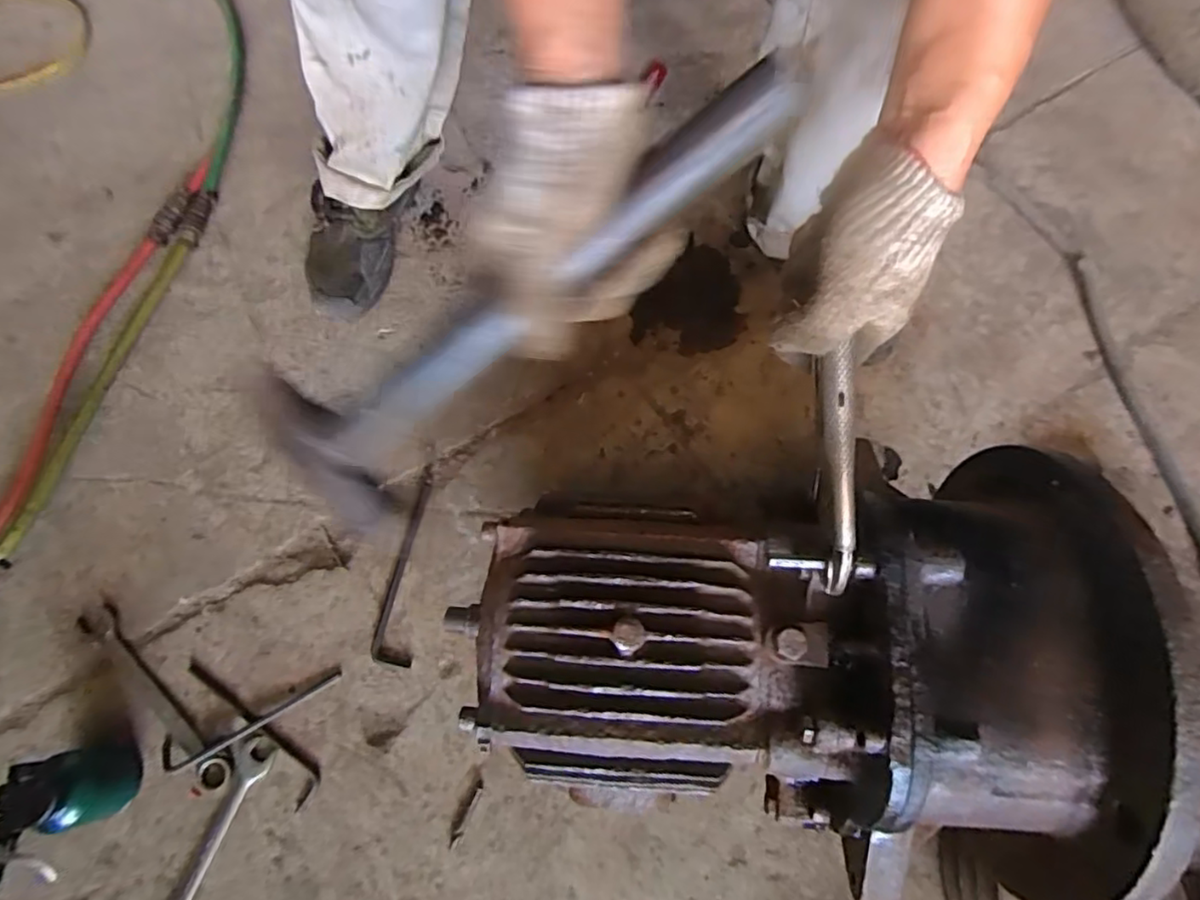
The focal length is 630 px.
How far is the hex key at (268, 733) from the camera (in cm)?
59.9
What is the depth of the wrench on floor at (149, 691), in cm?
60.8
